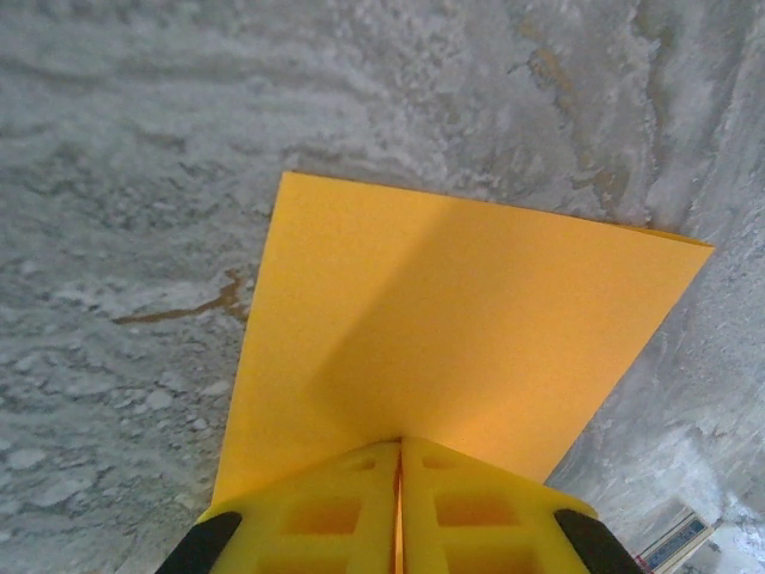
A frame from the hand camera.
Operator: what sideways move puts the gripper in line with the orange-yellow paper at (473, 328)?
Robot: 0.013 meters right
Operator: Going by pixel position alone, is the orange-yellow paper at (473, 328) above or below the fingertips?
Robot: above
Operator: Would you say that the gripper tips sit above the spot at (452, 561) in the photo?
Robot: yes
